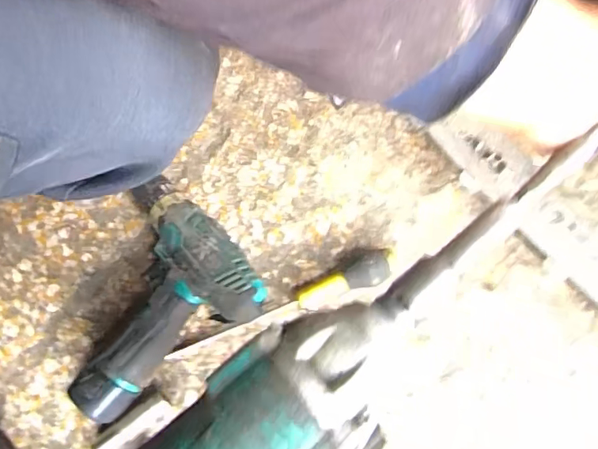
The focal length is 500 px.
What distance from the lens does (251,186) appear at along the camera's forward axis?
21.58 inches

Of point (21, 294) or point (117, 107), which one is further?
point (21, 294)

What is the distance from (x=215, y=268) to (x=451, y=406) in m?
0.258

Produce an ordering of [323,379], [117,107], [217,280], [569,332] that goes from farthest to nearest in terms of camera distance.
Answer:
[569,332], [217,280], [117,107], [323,379]

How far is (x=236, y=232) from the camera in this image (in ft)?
1.741

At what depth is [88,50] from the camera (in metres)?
0.212

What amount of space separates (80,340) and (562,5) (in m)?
0.485

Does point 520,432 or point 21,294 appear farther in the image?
point 21,294

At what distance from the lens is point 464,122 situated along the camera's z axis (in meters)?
0.560

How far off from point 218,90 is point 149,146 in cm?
36.4

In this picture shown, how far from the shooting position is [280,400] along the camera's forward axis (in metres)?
0.178

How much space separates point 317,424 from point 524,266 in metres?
0.412

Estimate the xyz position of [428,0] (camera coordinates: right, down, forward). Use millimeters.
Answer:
(48, -83, 184)

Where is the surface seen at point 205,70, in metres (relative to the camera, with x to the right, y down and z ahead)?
(-0.049, -0.080, 0.260)

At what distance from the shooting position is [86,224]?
53.3 centimetres

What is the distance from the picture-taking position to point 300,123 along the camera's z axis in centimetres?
57.3

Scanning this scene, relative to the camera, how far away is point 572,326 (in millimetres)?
500

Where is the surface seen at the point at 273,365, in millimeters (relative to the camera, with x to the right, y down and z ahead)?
(-10, 53, 185)

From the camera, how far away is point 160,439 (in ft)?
0.622

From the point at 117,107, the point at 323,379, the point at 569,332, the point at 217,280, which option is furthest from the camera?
the point at 569,332

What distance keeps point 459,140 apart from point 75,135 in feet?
1.439

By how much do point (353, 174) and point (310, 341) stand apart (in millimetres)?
380
